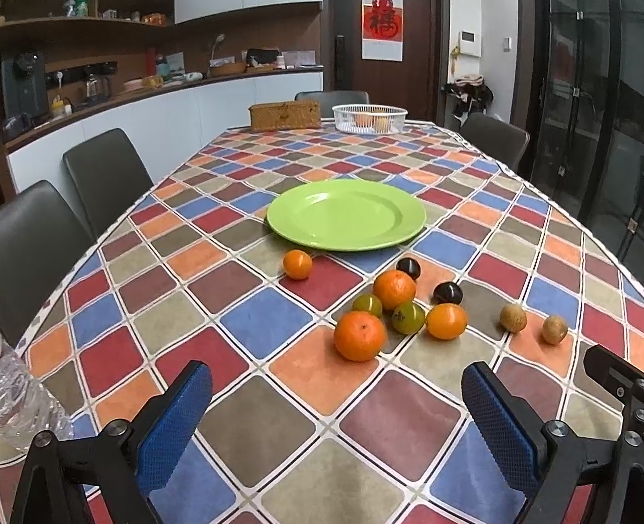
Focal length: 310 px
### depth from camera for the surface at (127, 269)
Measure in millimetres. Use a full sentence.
The estimated depth of the surface at (127, 269) from the camera is 362mm.

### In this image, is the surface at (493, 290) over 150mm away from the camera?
yes

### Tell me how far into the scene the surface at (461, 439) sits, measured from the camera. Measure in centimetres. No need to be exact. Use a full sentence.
The surface at (461, 439) has a depth from the camera of 17cm.

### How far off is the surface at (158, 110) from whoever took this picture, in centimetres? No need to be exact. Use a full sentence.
The surface at (158, 110) sits 135cm from the camera.

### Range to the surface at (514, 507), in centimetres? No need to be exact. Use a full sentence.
The surface at (514, 507) appears at a camera distance of 12cm.

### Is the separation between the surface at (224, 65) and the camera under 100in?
yes

